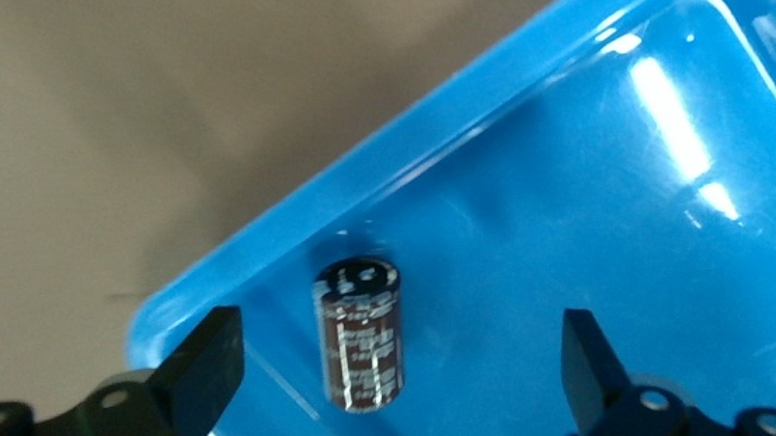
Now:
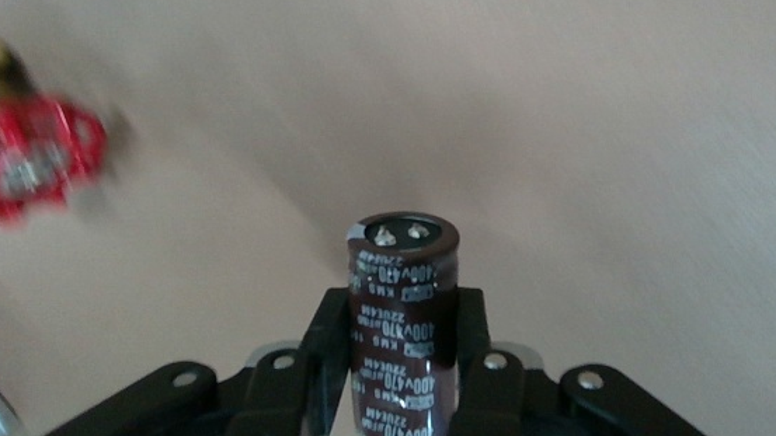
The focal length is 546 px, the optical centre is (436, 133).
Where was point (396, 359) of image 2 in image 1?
moved
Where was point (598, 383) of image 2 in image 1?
on the gripper
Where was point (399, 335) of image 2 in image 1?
moved
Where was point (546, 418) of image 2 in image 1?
on the gripper
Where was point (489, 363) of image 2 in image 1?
on the gripper
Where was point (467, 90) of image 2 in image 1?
out of view
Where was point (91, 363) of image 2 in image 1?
out of view
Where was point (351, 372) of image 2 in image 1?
on the gripper
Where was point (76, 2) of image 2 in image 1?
out of view
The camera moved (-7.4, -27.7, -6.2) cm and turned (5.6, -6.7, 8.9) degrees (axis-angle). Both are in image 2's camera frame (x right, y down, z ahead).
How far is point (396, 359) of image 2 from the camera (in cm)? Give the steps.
In image 1: it moved, so can't triangulate
Estimated depth ≈ 13.9 cm
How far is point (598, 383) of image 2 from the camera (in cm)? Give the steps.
In image 1: it moves with the camera, so can't triangulate
Estimated depth ≈ 10.7 cm
